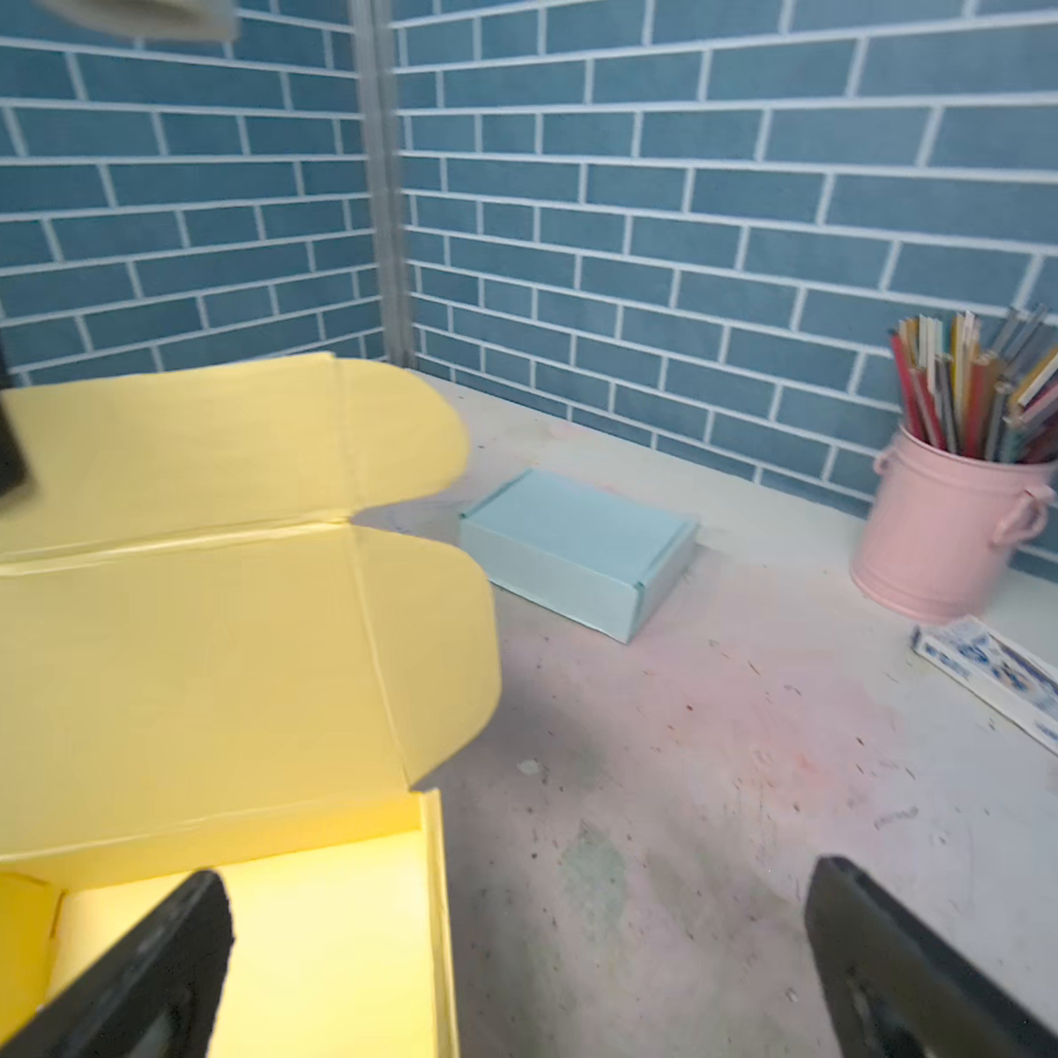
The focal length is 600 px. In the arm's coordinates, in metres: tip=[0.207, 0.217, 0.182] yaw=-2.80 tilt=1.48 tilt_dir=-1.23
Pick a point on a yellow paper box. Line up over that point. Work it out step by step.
Yellow paper box: at (128, 677)
Going straight down, the gripper lands: below the picture
Offset right in the picture ≈ -0.108 m
Offset up in the picture ≈ 0.075 m
Picture right, in the arm's axes = (cos(yaw), sin(yaw)) = (cos(-2.80), sin(-2.80)) = (-0.942, -0.335)
Picture up, in the arm's axes = (-sin(yaw), cos(yaw)) = (0.335, -0.942)
Move = offset right × picture right + offset up × picture up = -0.108 × (-0.942, -0.335) + 0.075 × (0.335, -0.942) = (0.127, -0.034) m
Target = tip + move = (0.207, 0.217) + (0.127, -0.034) = (0.334, 0.183) m
Distance to move = √(0.127² + (-0.034)²) = 0.131 m
Lined up before moving (within 0.02 m)? 0.131 ≥ 0.02, so no
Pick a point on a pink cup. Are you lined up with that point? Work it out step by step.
Pink cup: at (957, 509)
Going straight down, the gripper lands: below the picture
Offset right in the picture ≈ 0.295 m
Offset up in the picture ≈ 0.290 m
Picture right, in the arm's axes = (cos(yaw), sin(yaw)) = (cos(-2.80), sin(-2.80)) = (-0.942, -0.335)
Picture up, in the arm's axes = (-sin(yaw), cos(yaw)) = (0.335, -0.942)
Move = offset right × picture right + offset up × picture up = 0.295 × (-0.942, -0.335) + 0.290 × (0.335, -0.942) = (-0.181, -0.372) m
Target = tip + move = (0.207, 0.217) + (-0.181, -0.372) = (0.026, -0.155) m
Distance to move = √((-0.181)² + (-0.372)²) = 0.414 m
Lined up (within 0.02 m)? 0.414 ≥ 0.02, so no
